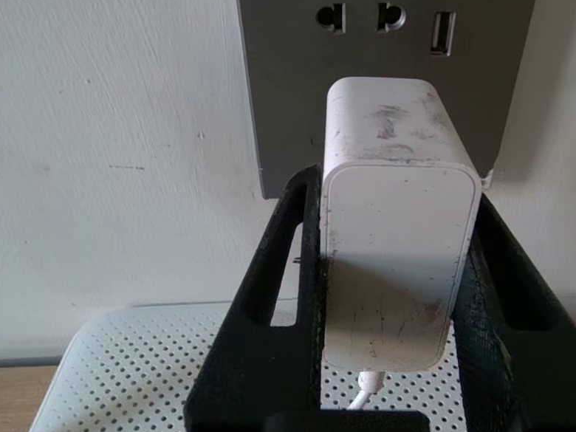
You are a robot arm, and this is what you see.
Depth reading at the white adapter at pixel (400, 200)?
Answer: 8.9 centimeters
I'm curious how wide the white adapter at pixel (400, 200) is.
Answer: 2.9 centimeters
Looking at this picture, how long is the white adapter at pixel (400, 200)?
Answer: 7.0 centimeters
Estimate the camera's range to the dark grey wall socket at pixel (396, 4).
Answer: 14.8 centimeters
